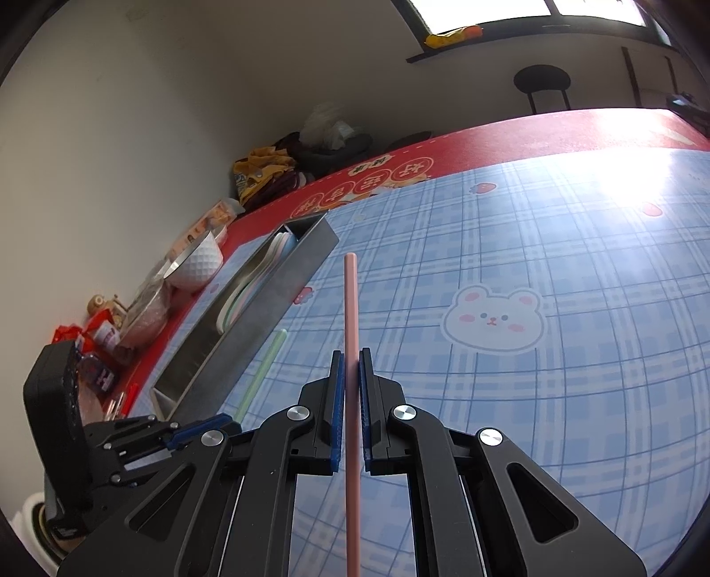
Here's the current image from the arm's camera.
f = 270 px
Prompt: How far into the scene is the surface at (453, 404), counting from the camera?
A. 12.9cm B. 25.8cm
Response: A

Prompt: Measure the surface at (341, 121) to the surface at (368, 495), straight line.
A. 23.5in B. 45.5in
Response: B

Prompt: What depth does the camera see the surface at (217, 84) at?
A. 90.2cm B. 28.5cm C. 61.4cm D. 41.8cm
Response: A

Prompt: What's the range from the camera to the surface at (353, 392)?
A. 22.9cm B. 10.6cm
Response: B

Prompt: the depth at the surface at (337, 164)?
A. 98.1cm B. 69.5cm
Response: A

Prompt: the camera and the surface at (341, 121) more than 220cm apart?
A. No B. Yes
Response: A

